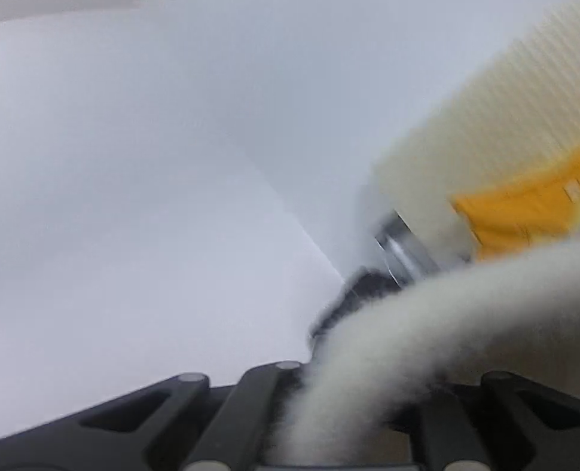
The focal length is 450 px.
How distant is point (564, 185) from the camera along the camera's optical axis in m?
0.998

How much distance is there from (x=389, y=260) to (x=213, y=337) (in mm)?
728

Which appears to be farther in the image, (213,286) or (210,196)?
(210,196)

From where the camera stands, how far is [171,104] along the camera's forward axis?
1815 mm

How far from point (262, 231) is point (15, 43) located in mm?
1320

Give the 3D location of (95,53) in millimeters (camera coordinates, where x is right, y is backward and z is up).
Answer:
(-851, -1673, 773)

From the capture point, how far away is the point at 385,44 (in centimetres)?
143.1

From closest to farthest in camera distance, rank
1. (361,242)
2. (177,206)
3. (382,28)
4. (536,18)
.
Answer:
(536,18) → (382,28) → (177,206) → (361,242)

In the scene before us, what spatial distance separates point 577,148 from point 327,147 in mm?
969

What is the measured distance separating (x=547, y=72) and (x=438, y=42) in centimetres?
40.0

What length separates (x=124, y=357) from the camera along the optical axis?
119.6 centimetres

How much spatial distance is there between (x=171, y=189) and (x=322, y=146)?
61.3 centimetres

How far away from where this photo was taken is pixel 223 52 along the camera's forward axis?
1.832 meters

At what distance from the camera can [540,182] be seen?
3.511 ft

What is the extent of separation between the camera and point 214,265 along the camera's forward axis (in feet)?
5.154

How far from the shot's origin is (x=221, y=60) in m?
1.851

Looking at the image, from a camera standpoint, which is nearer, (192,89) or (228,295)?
(228,295)

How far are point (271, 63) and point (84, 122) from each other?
2.546ft

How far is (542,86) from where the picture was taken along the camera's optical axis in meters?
1.076

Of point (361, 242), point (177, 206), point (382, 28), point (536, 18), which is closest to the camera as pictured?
point (536, 18)

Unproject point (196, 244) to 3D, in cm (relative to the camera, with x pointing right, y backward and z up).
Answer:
(-33.5, -156.7, -3.0)

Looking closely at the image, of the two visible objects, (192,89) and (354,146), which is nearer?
(354,146)

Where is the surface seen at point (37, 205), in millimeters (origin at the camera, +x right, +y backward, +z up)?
(-799, -1241, 94)
